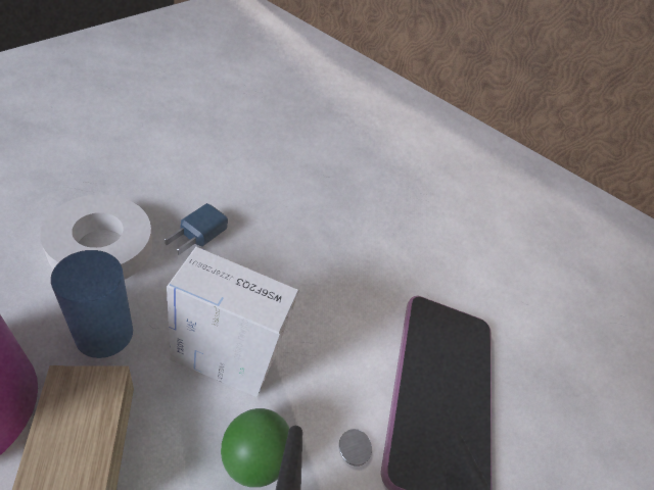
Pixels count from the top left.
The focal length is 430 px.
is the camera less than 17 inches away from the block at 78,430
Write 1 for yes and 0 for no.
1

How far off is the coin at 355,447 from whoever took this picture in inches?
10.6

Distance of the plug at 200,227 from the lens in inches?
13.0

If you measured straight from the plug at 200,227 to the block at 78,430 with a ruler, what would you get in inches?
6.3

